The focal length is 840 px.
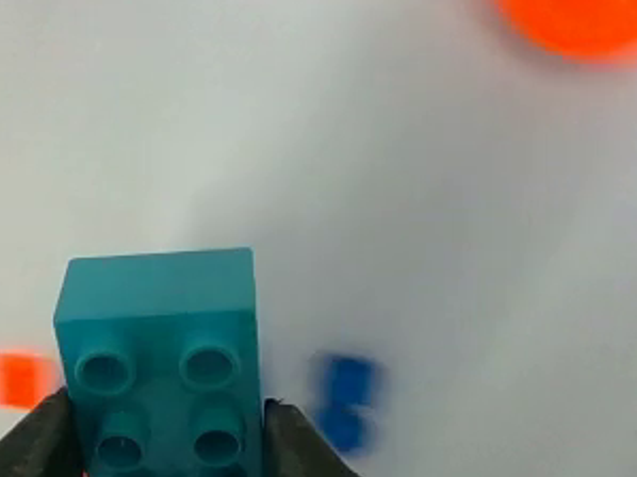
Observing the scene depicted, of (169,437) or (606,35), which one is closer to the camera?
(169,437)

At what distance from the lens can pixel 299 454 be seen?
10.9cm

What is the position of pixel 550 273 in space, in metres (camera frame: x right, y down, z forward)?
(0.056, 0.009, 0.212)

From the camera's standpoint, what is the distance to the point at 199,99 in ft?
0.67

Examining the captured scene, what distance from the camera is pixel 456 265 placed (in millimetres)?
213

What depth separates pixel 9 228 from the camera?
0.712 feet

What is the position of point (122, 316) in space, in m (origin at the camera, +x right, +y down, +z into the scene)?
(-0.030, 0.012, 0.124)

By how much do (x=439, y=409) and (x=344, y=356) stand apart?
3.0 cm

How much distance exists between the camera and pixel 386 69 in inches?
7.85

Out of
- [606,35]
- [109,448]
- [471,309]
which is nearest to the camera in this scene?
[109,448]

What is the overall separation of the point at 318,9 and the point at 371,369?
91 millimetres

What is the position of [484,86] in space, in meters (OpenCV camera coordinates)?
(0.037, -0.034, 0.200)

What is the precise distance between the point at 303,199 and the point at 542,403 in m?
0.08

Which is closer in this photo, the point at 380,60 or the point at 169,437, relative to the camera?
the point at 169,437

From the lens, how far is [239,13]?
19.7 cm

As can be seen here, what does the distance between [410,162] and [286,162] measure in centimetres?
3.0

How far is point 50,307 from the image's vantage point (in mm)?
223

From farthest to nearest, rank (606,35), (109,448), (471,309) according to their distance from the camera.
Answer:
(471,309) → (606,35) → (109,448)

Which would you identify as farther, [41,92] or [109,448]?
[41,92]

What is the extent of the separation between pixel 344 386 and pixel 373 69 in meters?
0.08

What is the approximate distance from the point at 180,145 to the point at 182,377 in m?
0.09

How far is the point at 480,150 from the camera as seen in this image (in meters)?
0.20

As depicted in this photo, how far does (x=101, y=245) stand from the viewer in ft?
0.71
